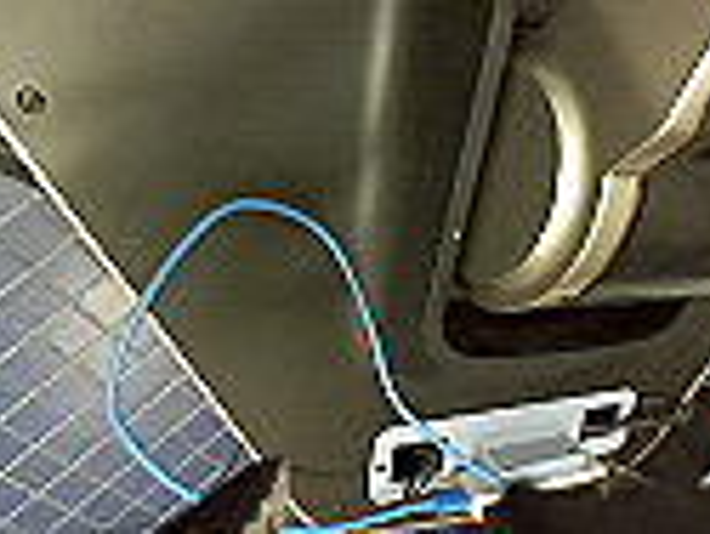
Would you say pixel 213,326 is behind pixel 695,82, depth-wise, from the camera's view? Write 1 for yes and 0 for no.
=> 1
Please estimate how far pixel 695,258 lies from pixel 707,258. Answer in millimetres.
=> 8
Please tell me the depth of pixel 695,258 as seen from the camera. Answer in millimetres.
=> 225
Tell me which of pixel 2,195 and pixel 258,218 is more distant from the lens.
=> pixel 2,195
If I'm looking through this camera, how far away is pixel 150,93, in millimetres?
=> 207
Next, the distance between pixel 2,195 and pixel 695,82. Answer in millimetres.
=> 529
